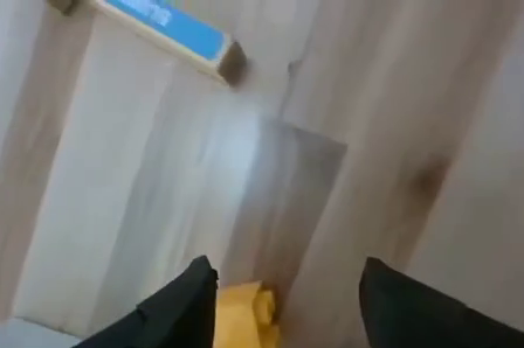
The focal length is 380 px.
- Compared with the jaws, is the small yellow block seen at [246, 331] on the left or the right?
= left
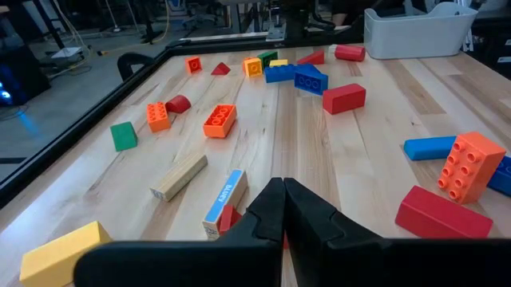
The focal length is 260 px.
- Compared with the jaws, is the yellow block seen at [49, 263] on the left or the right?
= left
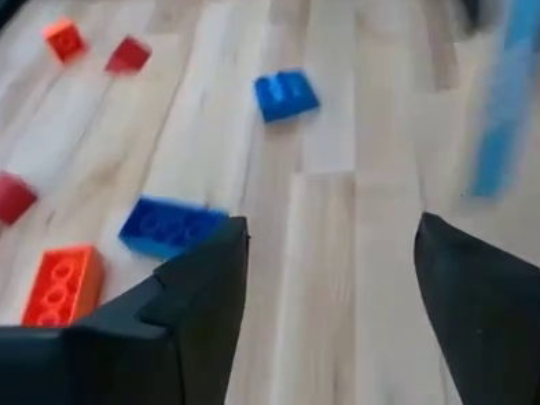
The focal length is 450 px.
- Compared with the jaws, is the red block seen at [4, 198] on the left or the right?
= left
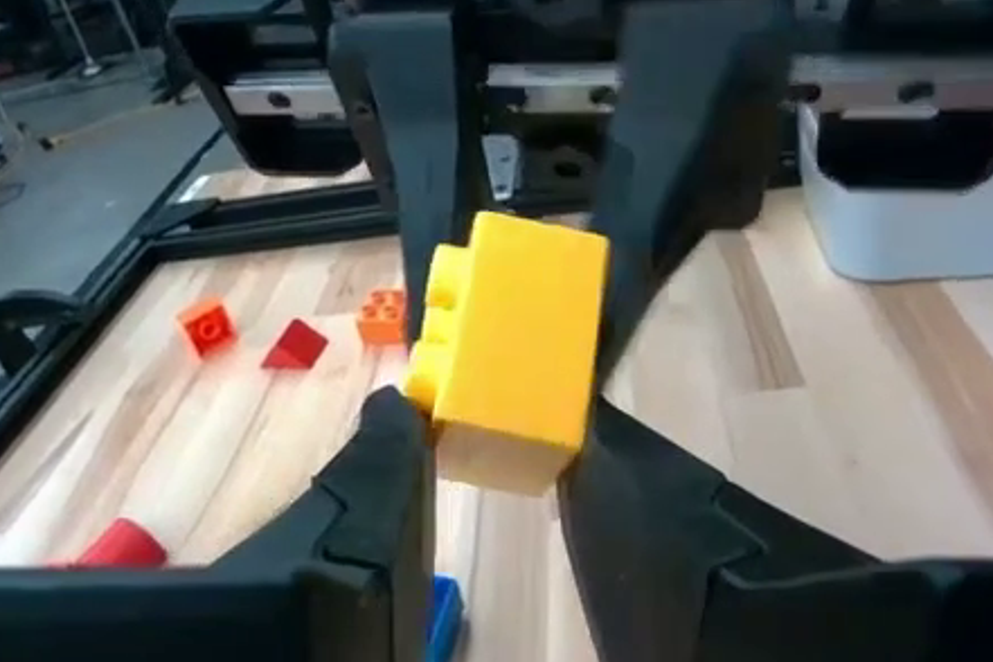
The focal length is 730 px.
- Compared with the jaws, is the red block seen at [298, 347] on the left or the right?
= left
